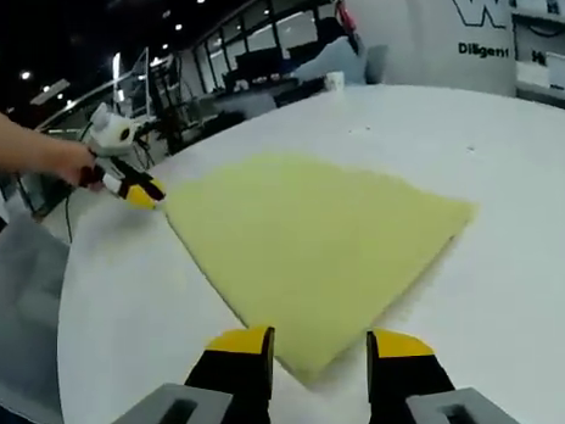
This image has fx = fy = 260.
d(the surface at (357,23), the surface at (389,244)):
281.8 centimetres
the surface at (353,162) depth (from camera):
35.7 centimetres
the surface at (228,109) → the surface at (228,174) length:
262.4 centimetres
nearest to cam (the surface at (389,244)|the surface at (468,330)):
the surface at (468,330)
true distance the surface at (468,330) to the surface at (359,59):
252.0 centimetres
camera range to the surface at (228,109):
275.4 centimetres
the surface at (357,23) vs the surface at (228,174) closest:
the surface at (228,174)
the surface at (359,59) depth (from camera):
204.2 centimetres
